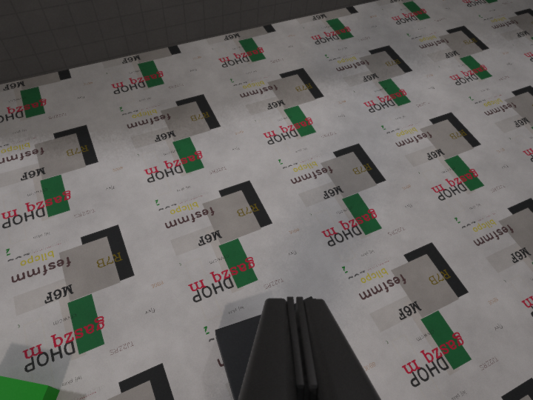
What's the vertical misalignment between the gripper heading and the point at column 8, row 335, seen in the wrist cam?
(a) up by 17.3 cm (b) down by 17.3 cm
(b) down by 17.3 cm
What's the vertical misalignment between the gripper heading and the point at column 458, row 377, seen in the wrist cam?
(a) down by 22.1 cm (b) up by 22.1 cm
(a) down by 22.1 cm
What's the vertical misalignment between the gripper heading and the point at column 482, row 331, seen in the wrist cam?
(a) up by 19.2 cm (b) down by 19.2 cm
(b) down by 19.2 cm
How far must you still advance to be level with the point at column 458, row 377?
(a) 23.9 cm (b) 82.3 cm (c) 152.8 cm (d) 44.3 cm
(a) 23.9 cm
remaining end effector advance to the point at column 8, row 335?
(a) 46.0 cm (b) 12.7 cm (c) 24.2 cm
(c) 24.2 cm
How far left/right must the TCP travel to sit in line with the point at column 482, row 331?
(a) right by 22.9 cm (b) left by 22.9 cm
(a) right by 22.9 cm
